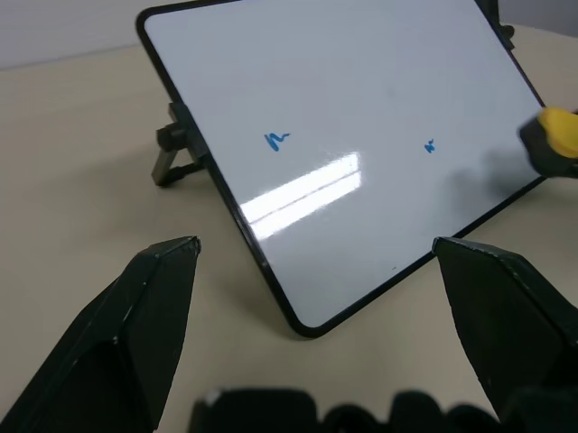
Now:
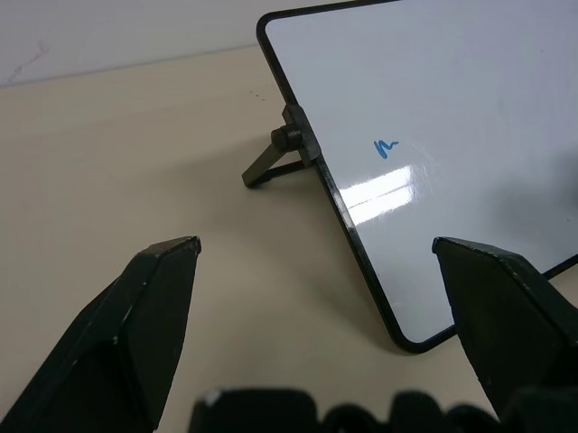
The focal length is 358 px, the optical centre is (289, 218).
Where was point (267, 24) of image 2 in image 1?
[146, 21]
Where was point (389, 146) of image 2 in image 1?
[281, 138]
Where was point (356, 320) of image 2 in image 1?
[262, 312]
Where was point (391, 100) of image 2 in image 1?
[282, 92]
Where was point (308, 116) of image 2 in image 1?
[192, 114]
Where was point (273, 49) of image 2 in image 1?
[153, 45]
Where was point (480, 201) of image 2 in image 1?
[375, 186]
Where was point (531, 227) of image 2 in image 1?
[425, 207]
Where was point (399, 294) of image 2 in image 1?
[294, 284]
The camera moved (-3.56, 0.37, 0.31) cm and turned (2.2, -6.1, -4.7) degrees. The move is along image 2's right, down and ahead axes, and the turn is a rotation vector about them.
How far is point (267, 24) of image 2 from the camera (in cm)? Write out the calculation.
Match in image 1: (146, 21)
Lens distortion: small
Corrected for the turn = (146, 21) rotated by (-2.2, 6.1, 4.7) degrees = (206, 36)
Shift in x = 206 - 267 = -61 px
Pixels from centre = 206 - 289 = -83 px
Depth = (focal length · move right - pixels from centre · move ahead) / shift = (358 · (-3.56) - (-83) · 0.31) / (-61) = (-1274.48 - (-25.73)) / (-61) = -1248.75 / (-61) = 20.5 cm
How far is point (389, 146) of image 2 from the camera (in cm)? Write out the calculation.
Match in image 1: (281, 138)
Lens distortion: small
Corrected for the turn = (281, 138) rotated by (-2.2, 6.1, 4.7) degrees = (325, 153)
Shift in x = 325 - 389 = -64 px
Pixels from centre = 325 - 289 = 36 px
Depth = (focal length · move right - pixels from centre · move ahead) / shift = (358 · (-3.56) - 36 · 0.31) / (-64) = (-1274.48 - 11.16) / (-64) = -1285.64 / (-64) = 20.1 cm
